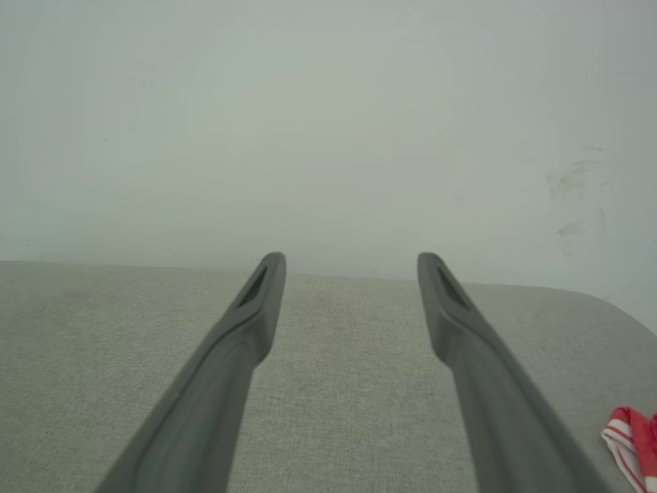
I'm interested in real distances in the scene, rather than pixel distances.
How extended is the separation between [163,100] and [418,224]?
1.647ft

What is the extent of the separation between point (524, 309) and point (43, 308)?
0.579m

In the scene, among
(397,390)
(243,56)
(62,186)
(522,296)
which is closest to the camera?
(397,390)

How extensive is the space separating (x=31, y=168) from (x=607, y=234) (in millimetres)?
1119

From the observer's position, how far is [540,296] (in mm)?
441

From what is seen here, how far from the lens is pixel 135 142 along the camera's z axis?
0.631m

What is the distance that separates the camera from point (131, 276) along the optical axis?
491mm

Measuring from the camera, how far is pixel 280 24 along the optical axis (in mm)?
519

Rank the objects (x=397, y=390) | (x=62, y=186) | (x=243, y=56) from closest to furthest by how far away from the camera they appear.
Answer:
1. (x=397, y=390)
2. (x=243, y=56)
3. (x=62, y=186)

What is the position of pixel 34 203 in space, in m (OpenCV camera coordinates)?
(-0.616, -0.090, 0.719)

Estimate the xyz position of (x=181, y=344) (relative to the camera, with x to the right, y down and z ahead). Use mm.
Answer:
(-144, 96, 338)

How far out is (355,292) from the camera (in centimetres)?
44.1

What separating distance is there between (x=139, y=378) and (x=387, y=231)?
18.07 inches

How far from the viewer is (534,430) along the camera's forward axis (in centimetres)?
6.0

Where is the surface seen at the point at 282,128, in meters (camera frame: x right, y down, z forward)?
(-0.079, -0.204, 0.583)

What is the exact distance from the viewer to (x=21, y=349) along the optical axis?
331 millimetres

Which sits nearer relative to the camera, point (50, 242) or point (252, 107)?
point (252, 107)

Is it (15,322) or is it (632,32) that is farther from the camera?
(632,32)

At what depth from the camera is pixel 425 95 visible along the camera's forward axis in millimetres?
531

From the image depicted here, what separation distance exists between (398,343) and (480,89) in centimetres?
42.6

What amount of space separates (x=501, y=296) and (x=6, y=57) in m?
0.921

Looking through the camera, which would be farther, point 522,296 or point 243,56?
point 243,56

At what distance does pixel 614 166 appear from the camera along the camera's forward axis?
1.748ft
